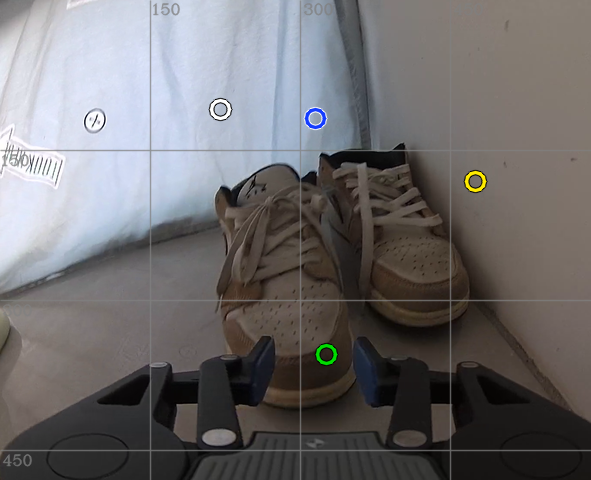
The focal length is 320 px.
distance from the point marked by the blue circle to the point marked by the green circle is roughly 322 mm
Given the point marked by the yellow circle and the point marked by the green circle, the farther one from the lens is the point marked by the yellow circle.
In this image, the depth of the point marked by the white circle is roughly 368 mm.
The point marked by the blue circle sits 401 mm from the camera.
